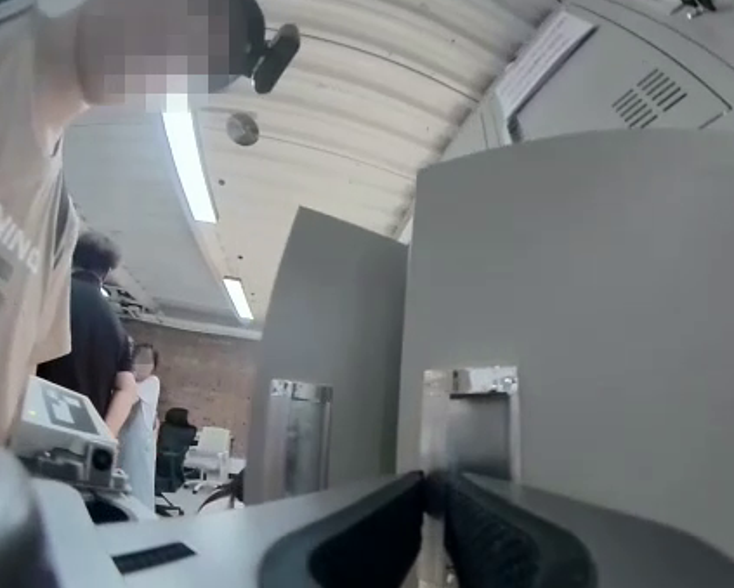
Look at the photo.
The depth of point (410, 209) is 2238 millimetres.
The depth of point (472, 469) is 89 millimetres.
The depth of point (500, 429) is 90 millimetres.
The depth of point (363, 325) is 214 millimetres.
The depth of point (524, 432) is 85 millimetres.
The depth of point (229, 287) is 3136 millimetres.
